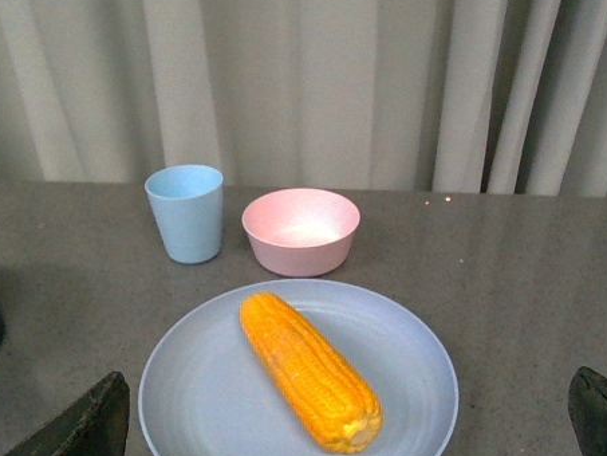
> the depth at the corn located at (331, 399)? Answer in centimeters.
34.0 cm
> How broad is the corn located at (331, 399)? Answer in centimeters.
4.7 cm
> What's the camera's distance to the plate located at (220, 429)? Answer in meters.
0.375 m
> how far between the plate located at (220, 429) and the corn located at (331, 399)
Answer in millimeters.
89 mm
